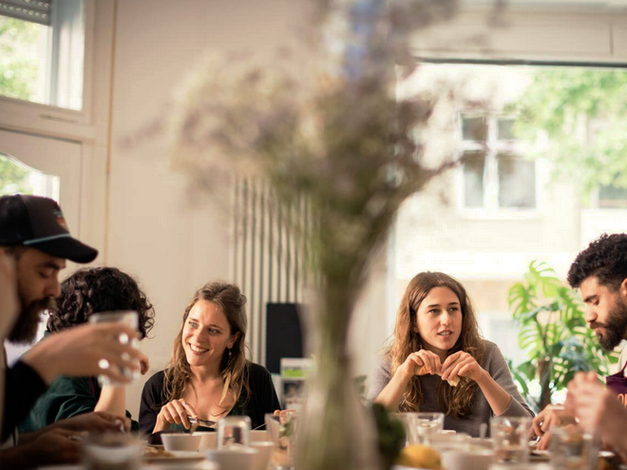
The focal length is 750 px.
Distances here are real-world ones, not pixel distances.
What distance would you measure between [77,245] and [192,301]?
1.10 metres

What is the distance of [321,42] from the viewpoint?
4.08 ft

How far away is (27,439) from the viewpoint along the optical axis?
6.44ft

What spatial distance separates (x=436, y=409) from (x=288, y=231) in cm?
203

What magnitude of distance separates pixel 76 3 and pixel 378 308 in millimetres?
2646

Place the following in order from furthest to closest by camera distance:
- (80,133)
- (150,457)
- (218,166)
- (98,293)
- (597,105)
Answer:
(597,105), (80,133), (98,293), (150,457), (218,166)

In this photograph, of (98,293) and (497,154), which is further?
(98,293)

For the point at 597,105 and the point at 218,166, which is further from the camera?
the point at 597,105

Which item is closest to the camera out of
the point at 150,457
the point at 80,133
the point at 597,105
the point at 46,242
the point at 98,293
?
the point at 150,457

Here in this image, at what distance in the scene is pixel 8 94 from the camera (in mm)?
4168

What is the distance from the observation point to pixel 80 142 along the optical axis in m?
4.46

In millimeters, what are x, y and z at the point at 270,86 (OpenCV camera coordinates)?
(-68, -234, 1191)

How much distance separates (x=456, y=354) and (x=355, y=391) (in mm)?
1562

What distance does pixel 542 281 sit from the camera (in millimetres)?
4997

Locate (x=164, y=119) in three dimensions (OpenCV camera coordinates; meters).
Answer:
(-0.24, -0.19, 1.23)

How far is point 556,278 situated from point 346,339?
4139mm

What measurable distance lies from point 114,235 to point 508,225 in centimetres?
612

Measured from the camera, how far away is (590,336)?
488 centimetres

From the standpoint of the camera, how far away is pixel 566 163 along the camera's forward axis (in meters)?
8.76

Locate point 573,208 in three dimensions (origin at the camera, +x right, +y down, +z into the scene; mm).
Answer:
(3306, -339, 9415)

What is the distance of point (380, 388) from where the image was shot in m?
3.12

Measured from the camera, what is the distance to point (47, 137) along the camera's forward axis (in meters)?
4.31
